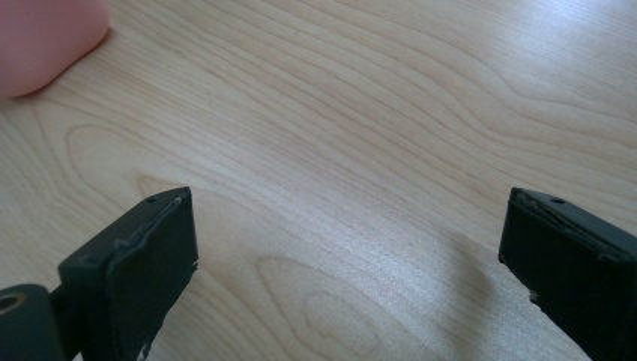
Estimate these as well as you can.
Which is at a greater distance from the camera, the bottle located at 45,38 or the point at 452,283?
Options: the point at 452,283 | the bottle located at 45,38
the bottle located at 45,38
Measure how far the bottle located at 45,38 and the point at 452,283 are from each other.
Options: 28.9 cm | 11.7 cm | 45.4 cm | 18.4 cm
18.4 cm
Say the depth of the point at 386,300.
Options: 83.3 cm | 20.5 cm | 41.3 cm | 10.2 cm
10.2 cm
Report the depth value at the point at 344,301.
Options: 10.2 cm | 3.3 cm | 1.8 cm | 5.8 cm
10.2 cm
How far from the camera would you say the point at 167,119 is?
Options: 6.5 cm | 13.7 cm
13.7 cm
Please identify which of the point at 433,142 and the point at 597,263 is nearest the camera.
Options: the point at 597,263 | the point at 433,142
the point at 597,263
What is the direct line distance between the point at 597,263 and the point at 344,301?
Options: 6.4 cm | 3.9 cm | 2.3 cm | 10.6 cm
6.4 cm
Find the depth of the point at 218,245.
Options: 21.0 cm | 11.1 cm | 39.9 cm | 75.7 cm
11.1 cm
